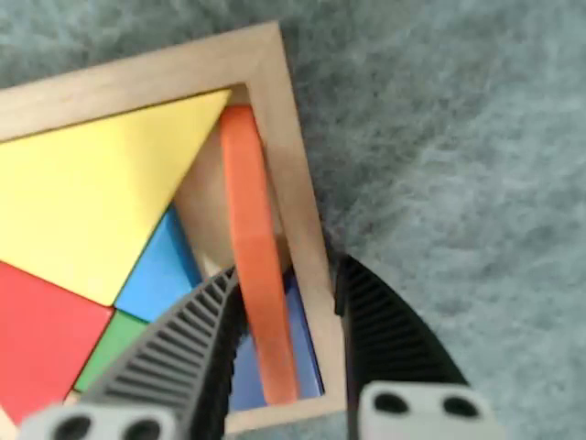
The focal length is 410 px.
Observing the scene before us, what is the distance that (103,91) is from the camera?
0.091m

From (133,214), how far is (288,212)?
0.039 meters

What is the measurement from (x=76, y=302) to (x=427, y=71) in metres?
0.111

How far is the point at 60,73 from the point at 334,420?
141 millimetres

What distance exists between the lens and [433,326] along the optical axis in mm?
136

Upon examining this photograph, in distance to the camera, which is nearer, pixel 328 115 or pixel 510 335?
pixel 328 115

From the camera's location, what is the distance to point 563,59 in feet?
0.327

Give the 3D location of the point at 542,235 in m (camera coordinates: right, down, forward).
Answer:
(0.073, 0.004, 0.121)

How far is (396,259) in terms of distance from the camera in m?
0.124

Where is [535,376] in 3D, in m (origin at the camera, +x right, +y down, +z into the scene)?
(0.086, 0.055, 0.147)

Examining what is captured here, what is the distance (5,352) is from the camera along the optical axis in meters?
0.121

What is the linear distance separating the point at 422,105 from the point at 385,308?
0.169ft

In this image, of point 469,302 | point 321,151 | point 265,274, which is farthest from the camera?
point 469,302

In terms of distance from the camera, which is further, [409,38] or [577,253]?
[577,253]

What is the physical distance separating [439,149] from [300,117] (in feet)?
0.123

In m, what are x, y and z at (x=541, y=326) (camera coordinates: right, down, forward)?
(0.082, 0.035, 0.137)

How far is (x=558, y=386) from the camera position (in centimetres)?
15.0

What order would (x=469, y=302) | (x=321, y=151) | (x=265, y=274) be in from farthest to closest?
(x=469, y=302) > (x=321, y=151) > (x=265, y=274)

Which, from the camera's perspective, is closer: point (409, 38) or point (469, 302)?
point (409, 38)

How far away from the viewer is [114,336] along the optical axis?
12.1cm

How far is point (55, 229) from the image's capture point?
0.347 feet

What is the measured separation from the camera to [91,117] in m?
0.094
